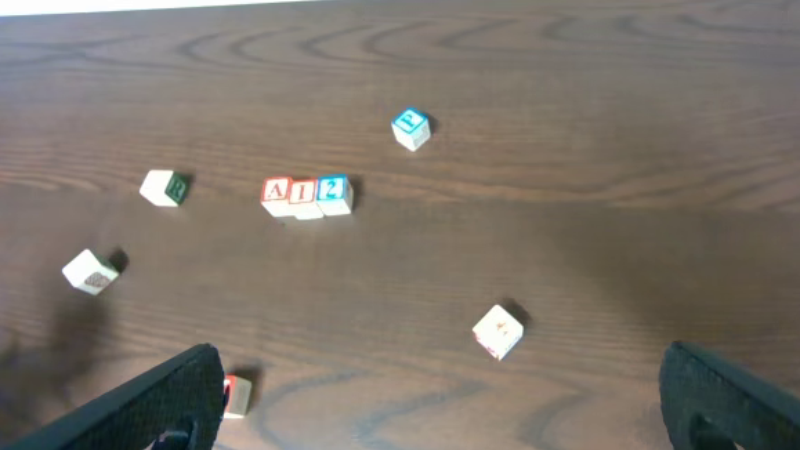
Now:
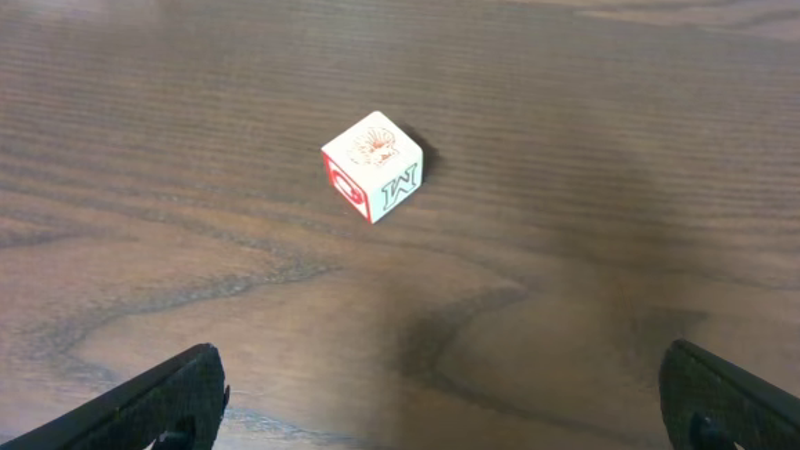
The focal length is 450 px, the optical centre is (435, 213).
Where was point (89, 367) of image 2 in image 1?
[378, 442]
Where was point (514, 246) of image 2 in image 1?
[576, 369]
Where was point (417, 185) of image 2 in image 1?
[520, 337]
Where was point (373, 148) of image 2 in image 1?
[498, 328]
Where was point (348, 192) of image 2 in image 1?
[486, 346]
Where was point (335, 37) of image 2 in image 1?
[461, 240]
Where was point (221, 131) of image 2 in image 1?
[412, 309]
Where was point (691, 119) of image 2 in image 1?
[680, 277]
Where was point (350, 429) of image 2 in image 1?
out of view
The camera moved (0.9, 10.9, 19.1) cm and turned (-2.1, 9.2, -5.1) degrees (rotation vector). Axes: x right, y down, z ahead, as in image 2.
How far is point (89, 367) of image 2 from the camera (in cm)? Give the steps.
In image 1: (378, 442)
Lens distortion: small
Without the rotation = (378, 442) rotated by (2.1, -9.2, 5.1) degrees = (284, 420)
Disparity in x = 284 - 89 = 195 px
Pixels from centre = 284 - 435 = -151 px
Depth = (focal length × move right - pixels from centre × move ahead) / disparity = (450 × 0.9 - (-151) × 19.1) / 195 = (405 - (-2884.1)) / 195 = 3289.1 / 195 = 16.9 cm
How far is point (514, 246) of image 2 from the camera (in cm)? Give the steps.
In image 1: (576, 369)
Lens distortion: small
Without the rotation = (576, 369) rotated by (2.1, -9.2, 5.1) degrees = (486, 354)
Disparity in y = 354 - 246 = 108 px
Pixels from centre = 354 - 213 = 141 px
Depth = (focal length × move down - pixels from centre × move ahead) / disparity = (450 × 10.9 - 141 × 19.1) / 108 = (4905 - 2693.1) / 108 = 2211.9 / 108 = 20.5 cm
